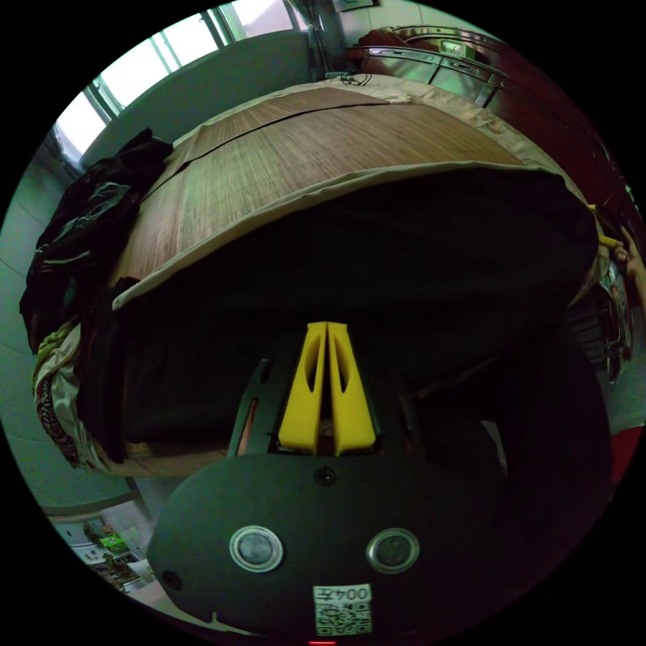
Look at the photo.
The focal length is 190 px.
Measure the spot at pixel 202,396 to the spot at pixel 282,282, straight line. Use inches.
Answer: The distance is about 7.2 inches.
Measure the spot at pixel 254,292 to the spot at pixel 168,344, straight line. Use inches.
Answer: The distance is about 6.5 inches.
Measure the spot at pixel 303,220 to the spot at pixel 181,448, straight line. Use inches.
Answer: The distance is about 15.4 inches.
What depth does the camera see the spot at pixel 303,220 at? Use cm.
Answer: It's 24.2 centimetres away.
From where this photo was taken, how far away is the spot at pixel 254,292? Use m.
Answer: Somewhere near 0.231 metres.
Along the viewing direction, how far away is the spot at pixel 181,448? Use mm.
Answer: Roughly 208 millimetres from the viewpoint.
